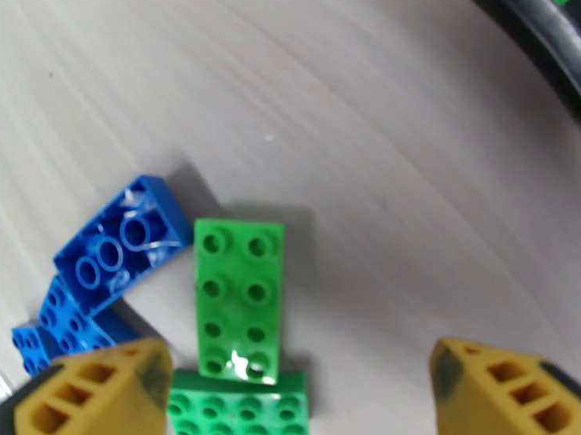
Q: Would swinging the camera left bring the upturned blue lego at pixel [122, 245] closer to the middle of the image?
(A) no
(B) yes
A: B
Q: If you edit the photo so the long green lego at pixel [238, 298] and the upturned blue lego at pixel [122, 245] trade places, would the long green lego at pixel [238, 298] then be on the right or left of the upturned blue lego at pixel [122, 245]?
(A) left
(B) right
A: A
